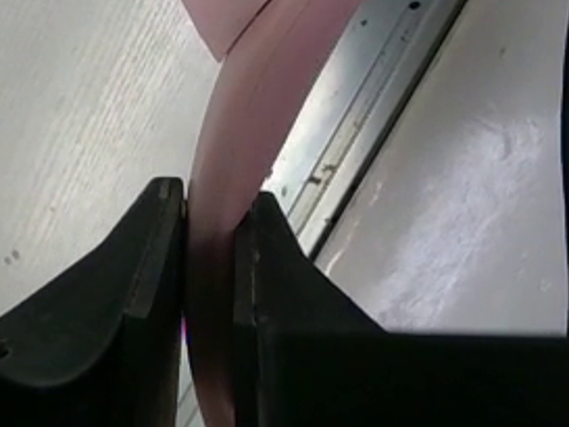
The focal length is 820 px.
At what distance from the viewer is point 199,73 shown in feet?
1.185

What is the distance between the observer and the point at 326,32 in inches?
4.52

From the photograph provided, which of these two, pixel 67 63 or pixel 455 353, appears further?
pixel 67 63

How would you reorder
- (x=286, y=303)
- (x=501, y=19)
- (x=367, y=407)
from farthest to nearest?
(x=501, y=19), (x=286, y=303), (x=367, y=407)

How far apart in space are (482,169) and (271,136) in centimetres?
26.0

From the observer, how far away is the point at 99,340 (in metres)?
0.079

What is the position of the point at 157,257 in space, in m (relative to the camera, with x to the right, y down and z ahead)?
(-0.016, 0.005, 0.105)

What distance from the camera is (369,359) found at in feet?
0.115

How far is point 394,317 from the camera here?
1.281 feet

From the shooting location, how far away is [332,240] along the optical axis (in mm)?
383

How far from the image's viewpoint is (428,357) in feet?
0.115

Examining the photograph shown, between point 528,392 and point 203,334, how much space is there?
0.094 meters

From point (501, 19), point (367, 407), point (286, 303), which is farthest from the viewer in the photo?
point (501, 19)

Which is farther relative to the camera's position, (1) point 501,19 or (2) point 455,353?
(1) point 501,19

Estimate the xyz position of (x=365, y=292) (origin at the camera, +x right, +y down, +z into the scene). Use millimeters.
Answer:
(37, 35, 387)

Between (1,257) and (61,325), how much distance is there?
12.94 inches

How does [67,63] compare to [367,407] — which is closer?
[367,407]

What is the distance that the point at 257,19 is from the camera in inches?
4.57

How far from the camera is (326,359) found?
1.38 inches

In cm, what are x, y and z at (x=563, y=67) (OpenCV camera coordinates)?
(11.9, -6.3, 35.0)

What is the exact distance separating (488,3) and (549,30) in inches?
1.11

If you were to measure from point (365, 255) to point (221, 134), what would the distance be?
0.267m

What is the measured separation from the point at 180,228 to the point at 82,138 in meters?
0.266
